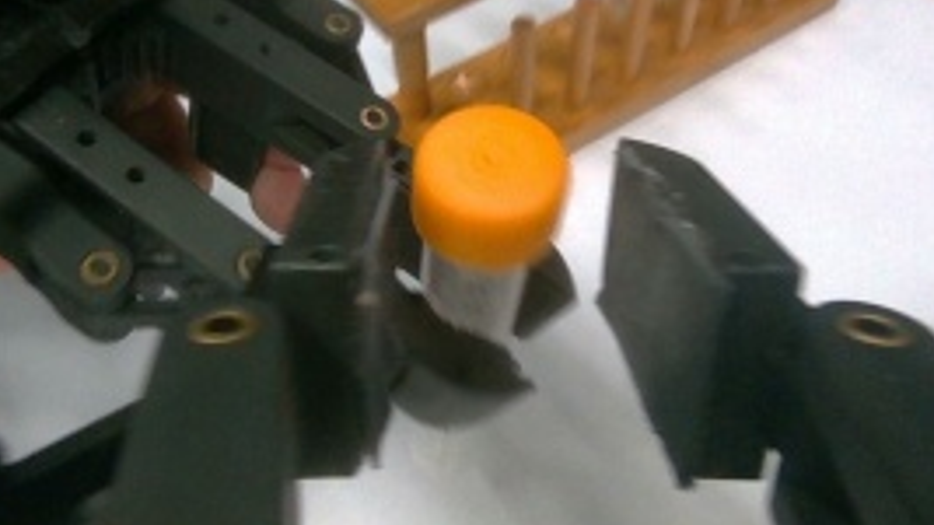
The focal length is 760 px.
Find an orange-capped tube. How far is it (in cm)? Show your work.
Location: (491, 166)
Edges: (412, 186), (548, 243)
Apparent span = √((548 - 412)² + (243 - 186)²) = 147 px
Physical span ≈ 2.0 cm
Depth = focal length · physical span / apparent span = 760 · 2.0 / 147 = 10.3 cm
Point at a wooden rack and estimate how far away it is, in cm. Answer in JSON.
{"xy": [582, 68], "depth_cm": 31.3}
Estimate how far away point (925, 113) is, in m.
0.335
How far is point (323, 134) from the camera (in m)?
0.158
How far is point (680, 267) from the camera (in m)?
0.082
